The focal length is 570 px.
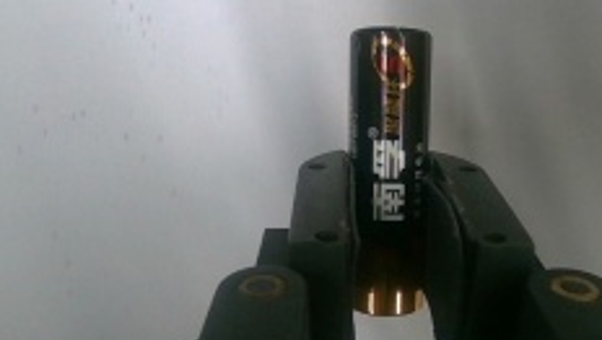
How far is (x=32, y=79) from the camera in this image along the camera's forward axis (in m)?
0.139

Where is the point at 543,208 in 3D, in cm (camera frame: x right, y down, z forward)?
(6.2, 1.0, 13.8)

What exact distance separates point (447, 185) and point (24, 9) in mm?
106

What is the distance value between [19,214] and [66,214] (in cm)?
1.2

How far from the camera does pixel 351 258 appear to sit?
0.278ft

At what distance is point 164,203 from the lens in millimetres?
142

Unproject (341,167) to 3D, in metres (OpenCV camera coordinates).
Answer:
(0.008, 0.000, 0.107)

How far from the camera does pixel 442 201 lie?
9.3 cm

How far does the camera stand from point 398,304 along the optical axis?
10.5 centimetres

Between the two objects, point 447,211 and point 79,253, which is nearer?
point 447,211

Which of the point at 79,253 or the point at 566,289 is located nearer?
the point at 566,289

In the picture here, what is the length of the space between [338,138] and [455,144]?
1.13 inches

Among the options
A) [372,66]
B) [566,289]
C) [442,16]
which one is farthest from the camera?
[442,16]

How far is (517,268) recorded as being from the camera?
7.6 cm

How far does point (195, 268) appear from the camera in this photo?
0.473 ft

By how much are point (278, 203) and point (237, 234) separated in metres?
0.013

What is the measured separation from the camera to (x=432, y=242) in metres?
0.098
